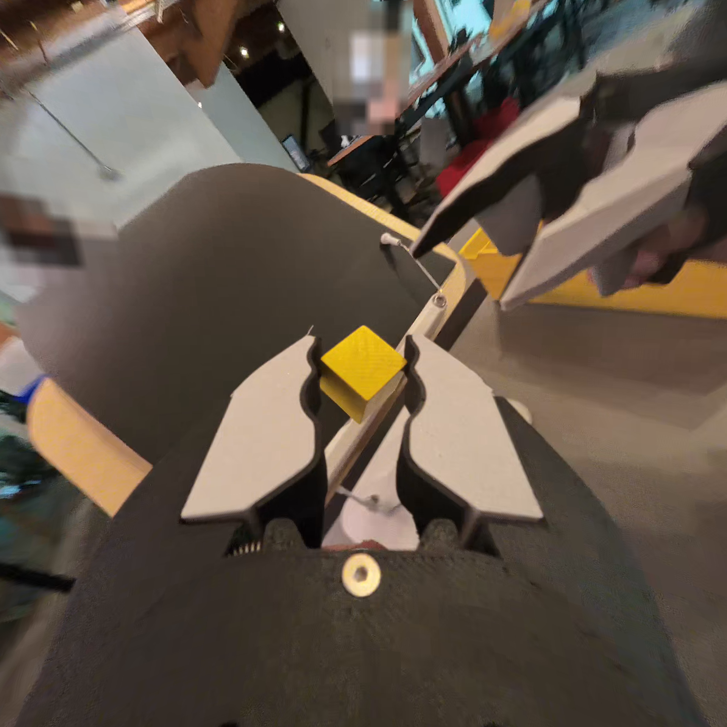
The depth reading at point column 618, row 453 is 0.26 m.
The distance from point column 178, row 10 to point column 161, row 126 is 2.36 m.
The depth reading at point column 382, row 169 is 2.23 m.
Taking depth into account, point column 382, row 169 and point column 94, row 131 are 3.30 m apart.
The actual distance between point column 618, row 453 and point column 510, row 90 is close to 4.32 m.
